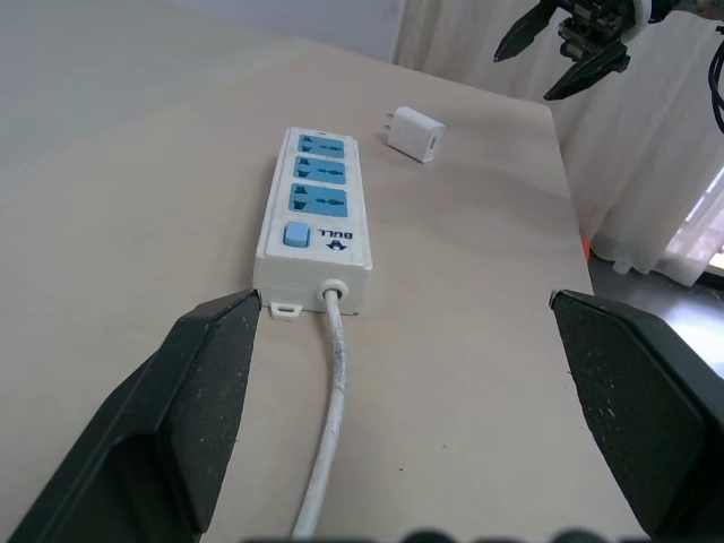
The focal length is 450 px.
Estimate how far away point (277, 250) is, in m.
0.21
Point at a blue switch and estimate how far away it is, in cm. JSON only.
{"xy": [298, 231], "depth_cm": 21.6}
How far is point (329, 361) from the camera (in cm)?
20.9
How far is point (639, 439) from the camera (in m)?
0.07
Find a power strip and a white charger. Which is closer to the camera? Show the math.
Power strip: pixel (312, 249), depth ≈ 21.3 cm
White charger: pixel (415, 135), depth ≈ 39.9 cm
Compare the depths: 21.3 < 39.9
Closer: power strip
